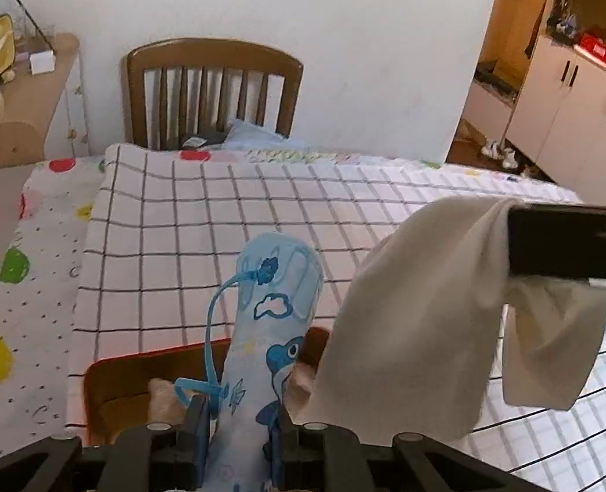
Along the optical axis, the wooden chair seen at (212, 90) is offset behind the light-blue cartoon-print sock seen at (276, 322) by 38.7 in.
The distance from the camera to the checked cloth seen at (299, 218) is 20.4 in.
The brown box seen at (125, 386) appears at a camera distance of 11.0 in.
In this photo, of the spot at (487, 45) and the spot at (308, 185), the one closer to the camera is the spot at (308, 185).
